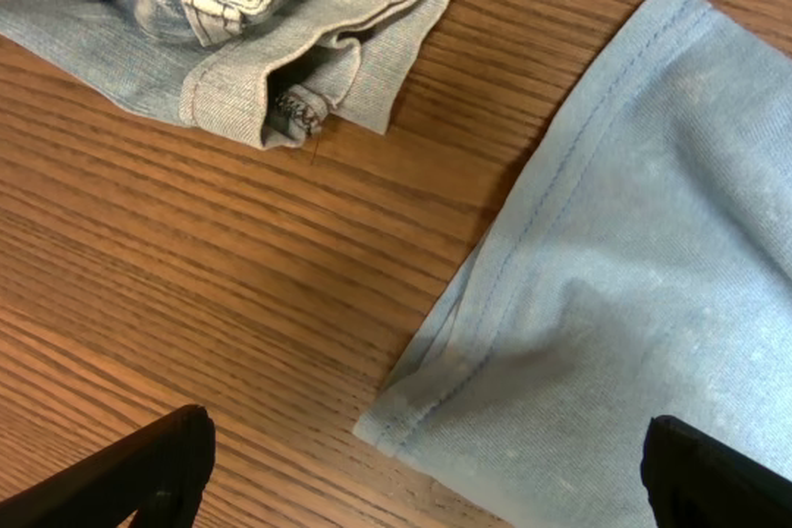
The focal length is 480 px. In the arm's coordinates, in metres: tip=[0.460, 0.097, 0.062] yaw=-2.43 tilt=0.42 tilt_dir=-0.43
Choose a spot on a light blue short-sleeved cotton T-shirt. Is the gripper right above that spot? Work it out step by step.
Light blue short-sleeved cotton T-shirt: pixel (675, 285)
Where the gripper would land: (464, 350)
Offset right in the image ~ 0.065 m
Offset up in the image ~ 0.025 m
Image right, in the arm's axes = (cos(yaw), sin(yaw)) = (cos(-2.43), sin(-2.43)) = (-0.757, -0.653)
Image up, in the arm's axes = (-sin(yaw), cos(yaw)) = (0.653, -0.757)
Move = offset right * image right + offset up * image up = 0.065 * (-0.757, -0.653) + 0.025 * (0.653, -0.757) = (-0.033, -0.061) m
Goal = tip + move = (0.460, 0.097) + (-0.033, -0.061) = (0.427, 0.036) m
Length of the move = sqrt((-0.033)**2 + (-0.061)**2) = 0.069 m
Lined up (within 0.02 m)? 0.069 >= 0.02, so no
